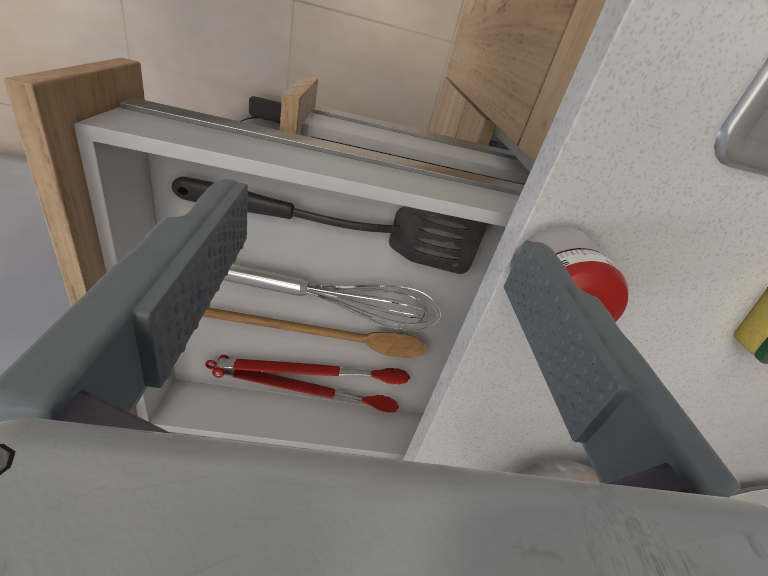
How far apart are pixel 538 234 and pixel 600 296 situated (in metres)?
0.06

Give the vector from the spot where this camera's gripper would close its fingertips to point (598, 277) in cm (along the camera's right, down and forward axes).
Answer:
(12.7, 1.2, 8.9)

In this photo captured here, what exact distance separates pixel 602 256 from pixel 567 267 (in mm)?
28

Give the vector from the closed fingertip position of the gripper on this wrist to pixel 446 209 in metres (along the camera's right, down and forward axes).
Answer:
(0.053, -0.050, 0.196)

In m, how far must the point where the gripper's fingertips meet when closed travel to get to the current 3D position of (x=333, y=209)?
0.29

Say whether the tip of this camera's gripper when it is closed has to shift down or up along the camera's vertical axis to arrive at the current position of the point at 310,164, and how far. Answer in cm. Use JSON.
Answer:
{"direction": "up", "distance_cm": 8.8}

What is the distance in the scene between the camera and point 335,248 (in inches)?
17.79

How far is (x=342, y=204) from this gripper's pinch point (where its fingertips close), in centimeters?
28.9

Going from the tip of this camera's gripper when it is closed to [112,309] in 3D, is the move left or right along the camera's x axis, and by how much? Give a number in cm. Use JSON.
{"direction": "left", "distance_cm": 5.1}

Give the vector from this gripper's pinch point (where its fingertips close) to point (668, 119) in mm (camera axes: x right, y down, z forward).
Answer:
(173, -85, 94)

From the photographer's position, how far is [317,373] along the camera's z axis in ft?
1.76

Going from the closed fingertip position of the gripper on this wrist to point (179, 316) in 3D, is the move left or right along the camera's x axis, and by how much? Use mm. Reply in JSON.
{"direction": "left", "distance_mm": 48}

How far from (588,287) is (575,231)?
2.15 inches

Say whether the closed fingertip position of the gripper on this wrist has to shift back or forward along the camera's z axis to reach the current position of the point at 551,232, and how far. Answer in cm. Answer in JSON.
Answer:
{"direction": "forward", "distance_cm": 12.7}

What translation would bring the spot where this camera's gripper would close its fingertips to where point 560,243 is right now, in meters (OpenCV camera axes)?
(0.116, -0.011, 0.114)

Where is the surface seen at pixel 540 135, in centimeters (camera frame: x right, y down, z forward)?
(14.8, -14.4, 36.9)

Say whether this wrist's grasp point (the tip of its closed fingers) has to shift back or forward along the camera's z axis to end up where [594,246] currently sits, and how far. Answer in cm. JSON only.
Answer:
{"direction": "forward", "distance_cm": 11.4}

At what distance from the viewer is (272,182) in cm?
40.7

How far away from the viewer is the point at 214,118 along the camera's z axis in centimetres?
36.5

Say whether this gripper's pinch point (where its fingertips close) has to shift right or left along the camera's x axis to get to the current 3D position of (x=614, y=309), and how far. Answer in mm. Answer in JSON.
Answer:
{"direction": "right", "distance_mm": 143}
